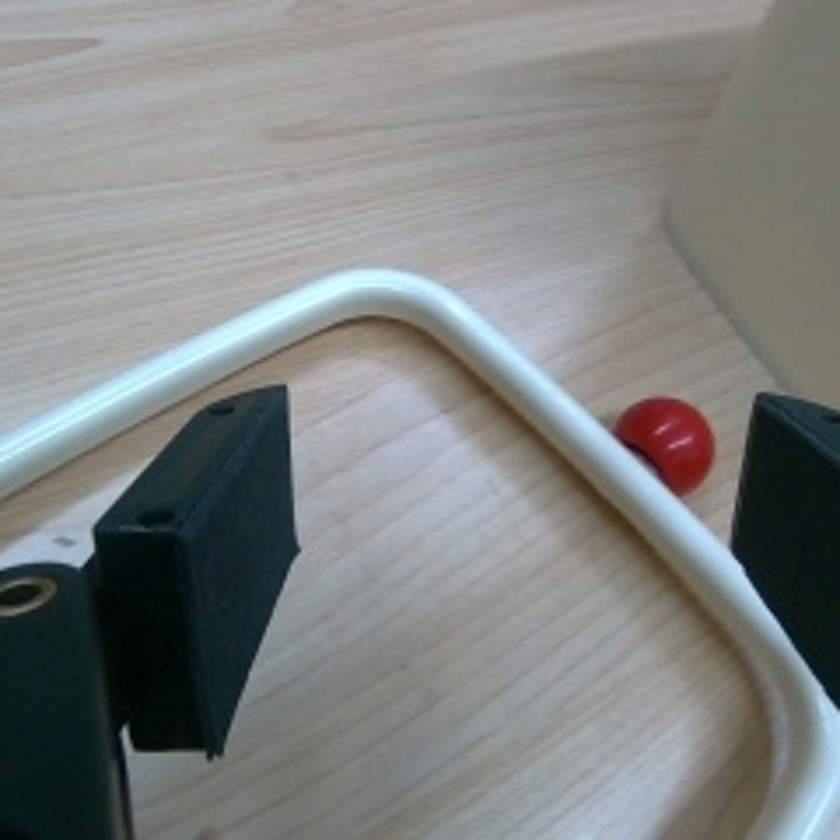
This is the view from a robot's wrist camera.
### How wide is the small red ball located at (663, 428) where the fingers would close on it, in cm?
2.2cm.

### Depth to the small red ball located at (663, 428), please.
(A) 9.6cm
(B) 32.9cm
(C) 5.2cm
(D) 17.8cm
D

